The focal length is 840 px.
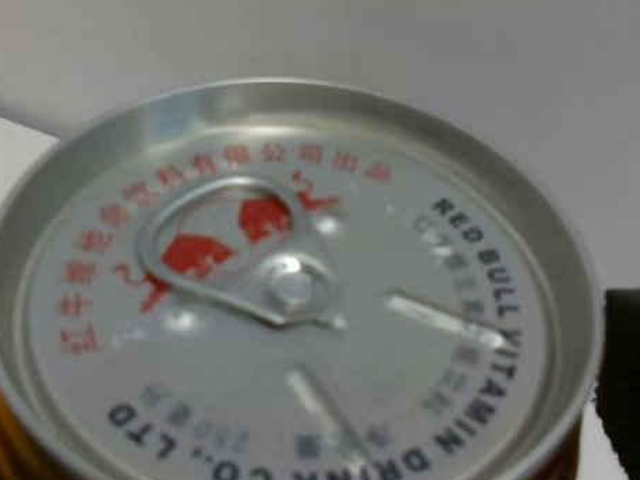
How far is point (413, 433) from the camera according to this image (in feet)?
0.246

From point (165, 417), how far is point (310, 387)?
13mm

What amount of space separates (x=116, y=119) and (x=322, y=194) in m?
0.025

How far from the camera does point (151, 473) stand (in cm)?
6.9

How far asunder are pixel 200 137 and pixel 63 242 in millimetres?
21

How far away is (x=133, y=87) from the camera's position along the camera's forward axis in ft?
0.752

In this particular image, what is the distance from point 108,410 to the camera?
2.89 inches

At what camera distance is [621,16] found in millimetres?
163

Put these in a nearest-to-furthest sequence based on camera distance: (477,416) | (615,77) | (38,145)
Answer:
(477,416), (615,77), (38,145)

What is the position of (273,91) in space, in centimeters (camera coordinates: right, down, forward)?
(-0.6, -1.8, 10.1)

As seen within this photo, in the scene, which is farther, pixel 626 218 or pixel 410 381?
pixel 626 218

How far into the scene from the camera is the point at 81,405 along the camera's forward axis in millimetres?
74

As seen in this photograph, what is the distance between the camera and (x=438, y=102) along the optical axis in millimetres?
193

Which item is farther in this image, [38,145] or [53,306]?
[38,145]

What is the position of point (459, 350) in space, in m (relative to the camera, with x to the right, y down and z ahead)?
(0.013, 0.011, 0.083)

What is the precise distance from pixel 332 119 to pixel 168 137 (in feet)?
0.067

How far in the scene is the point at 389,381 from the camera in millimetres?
79

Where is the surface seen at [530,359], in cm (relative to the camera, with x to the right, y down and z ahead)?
(2.0, 1.1, 8.2)

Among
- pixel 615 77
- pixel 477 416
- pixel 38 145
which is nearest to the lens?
pixel 477 416

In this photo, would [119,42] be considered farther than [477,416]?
Yes

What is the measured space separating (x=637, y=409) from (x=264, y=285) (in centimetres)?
4.6

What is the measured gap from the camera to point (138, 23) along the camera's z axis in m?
0.214

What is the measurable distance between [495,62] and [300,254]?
0.107 meters
